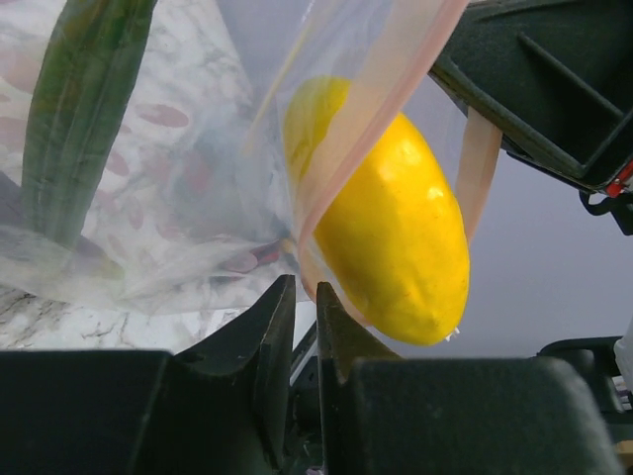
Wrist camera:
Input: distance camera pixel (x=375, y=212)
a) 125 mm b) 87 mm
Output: a
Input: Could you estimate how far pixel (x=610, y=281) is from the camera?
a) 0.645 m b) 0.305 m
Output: a
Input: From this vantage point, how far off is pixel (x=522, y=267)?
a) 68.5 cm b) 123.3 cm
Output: a
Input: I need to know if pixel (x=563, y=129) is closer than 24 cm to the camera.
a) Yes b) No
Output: a
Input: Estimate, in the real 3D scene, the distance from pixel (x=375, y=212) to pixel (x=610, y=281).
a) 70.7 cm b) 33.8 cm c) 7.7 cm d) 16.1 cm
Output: a
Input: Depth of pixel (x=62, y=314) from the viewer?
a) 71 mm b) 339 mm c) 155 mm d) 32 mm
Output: b
